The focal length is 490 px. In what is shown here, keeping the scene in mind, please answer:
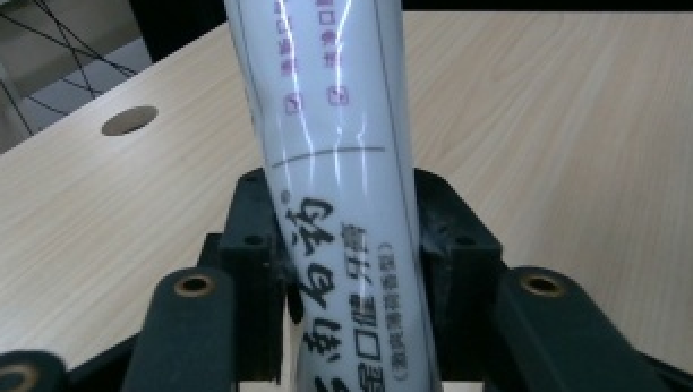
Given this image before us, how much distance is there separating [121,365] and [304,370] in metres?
0.029

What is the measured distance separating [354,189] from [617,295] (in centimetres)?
16.4

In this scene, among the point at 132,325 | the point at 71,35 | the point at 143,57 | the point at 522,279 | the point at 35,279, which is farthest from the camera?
the point at 143,57

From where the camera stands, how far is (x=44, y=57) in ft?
4.652

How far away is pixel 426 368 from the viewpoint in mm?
81

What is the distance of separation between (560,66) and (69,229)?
1.112ft

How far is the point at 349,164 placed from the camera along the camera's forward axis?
76mm

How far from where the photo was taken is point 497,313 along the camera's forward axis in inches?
2.84

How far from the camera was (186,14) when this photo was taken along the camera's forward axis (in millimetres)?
1357

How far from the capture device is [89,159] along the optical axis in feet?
1.163

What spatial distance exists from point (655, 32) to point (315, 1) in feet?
1.234

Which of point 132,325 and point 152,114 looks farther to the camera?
point 152,114

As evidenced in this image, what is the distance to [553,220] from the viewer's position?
0.235m

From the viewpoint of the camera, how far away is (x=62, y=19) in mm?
1428

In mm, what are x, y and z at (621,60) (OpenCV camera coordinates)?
(182, -91, 340)

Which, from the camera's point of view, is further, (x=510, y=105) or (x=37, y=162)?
(x=37, y=162)

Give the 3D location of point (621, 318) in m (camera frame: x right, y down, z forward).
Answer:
(0.100, 0.044, 0.191)

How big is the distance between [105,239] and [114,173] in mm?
74

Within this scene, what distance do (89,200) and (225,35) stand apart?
0.945 feet

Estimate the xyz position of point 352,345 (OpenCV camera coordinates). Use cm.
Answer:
(0.1, 2.3, 7.8)

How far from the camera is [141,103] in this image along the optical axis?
423 mm

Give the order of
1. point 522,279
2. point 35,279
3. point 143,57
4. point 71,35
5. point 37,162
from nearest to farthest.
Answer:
point 522,279 < point 35,279 < point 37,162 < point 71,35 < point 143,57

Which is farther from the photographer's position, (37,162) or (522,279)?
(37,162)
